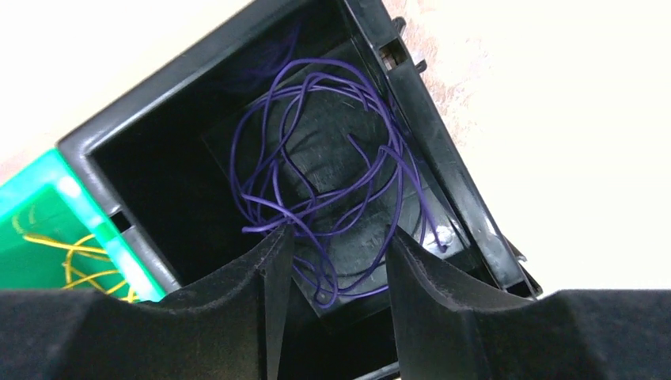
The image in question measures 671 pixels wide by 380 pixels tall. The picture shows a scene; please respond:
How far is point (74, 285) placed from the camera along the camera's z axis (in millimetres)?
204

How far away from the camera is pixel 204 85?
11.9cm

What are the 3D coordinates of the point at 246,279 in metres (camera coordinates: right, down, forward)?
(-0.024, 0.021, 0.085)

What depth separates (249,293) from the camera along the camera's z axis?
8.1 centimetres

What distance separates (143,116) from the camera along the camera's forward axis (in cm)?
11.5

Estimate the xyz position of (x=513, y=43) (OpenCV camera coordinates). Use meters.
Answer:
(0.085, -0.076, 0.169)

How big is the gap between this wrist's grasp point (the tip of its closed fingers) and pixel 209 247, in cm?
5.9

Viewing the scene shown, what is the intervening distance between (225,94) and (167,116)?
0.085ft

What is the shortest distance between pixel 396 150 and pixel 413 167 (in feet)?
0.05

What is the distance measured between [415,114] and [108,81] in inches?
7.23

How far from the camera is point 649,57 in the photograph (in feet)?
0.54

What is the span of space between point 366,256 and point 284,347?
0.07m

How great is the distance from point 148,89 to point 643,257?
0.26 metres

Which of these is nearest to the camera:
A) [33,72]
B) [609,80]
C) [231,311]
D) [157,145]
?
[231,311]

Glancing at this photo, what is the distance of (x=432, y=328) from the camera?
0.07 m

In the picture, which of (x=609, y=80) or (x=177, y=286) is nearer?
(x=177, y=286)

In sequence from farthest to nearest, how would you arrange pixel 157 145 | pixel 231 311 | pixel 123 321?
1. pixel 157 145
2. pixel 231 311
3. pixel 123 321

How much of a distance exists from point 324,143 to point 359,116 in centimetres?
2.4

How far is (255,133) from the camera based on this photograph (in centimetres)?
18.9

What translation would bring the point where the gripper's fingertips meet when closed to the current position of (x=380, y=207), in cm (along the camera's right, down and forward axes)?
(2.3, -0.8, 4.4)

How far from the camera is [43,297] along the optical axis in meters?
0.03

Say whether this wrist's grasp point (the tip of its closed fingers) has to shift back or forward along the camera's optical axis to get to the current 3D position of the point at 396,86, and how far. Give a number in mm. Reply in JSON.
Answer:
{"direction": "back", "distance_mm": 45}

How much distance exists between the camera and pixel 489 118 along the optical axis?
17.9 cm

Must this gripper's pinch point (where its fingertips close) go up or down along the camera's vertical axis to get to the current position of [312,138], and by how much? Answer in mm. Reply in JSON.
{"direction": "up", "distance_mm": 46}

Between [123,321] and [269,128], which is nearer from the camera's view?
[123,321]

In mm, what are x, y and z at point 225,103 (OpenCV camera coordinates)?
(-53, -42, 155)
